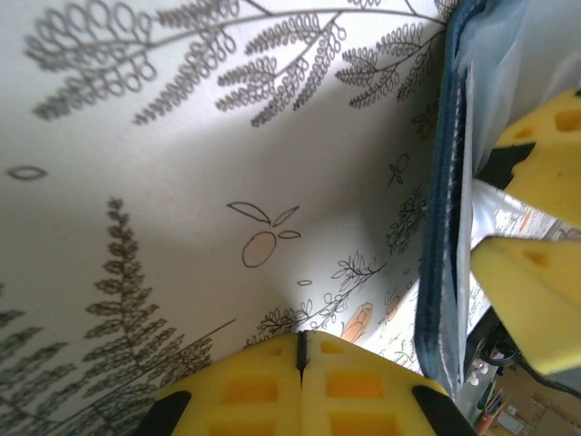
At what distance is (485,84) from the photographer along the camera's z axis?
0.102 meters

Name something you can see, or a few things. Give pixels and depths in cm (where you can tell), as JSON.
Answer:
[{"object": "table", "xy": [172, 209], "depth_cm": 5.3}, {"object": "holder", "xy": [442, 227]}]

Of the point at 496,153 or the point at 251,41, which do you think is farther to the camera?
the point at 496,153

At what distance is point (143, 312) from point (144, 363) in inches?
0.44

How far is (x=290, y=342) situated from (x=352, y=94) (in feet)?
0.186

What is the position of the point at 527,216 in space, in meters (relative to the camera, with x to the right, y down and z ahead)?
(0.199, -0.002, 0.297)

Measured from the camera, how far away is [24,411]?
4.9cm

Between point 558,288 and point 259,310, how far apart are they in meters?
0.074

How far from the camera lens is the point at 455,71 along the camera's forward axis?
3.33 inches

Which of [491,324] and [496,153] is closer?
[496,153]

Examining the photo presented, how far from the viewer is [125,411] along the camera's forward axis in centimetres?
6.2

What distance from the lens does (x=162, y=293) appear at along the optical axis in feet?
0.191

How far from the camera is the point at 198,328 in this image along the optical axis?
0.219 feet

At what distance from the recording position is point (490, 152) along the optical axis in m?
0.120

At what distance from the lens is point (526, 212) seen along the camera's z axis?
0.928 ft

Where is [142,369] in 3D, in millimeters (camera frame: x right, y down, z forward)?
(-26, 26, 61)

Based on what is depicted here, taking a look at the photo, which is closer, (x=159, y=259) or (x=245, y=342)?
(x=159, y=259)

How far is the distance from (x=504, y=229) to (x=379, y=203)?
0.191 m
